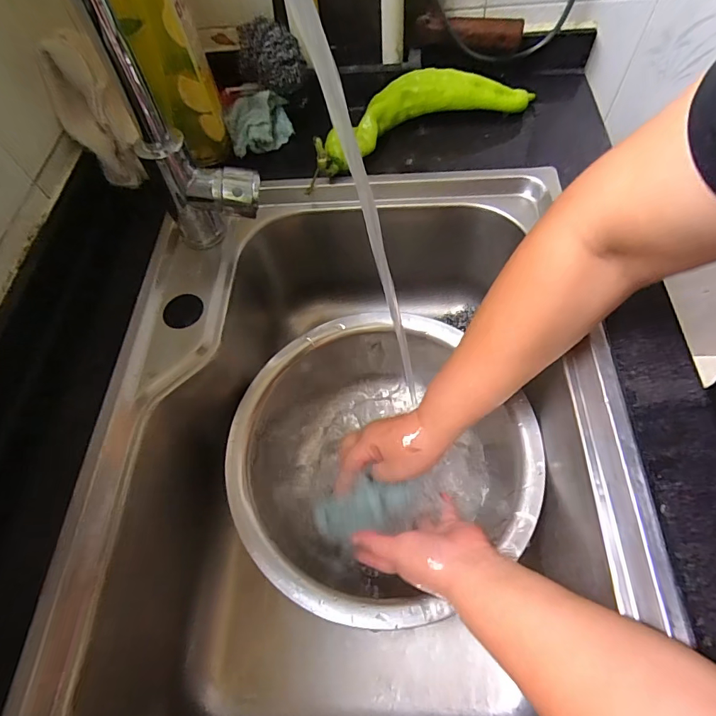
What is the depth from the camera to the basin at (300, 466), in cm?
46.2
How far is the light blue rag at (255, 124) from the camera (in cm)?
52.0
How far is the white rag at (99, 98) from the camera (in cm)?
45.5
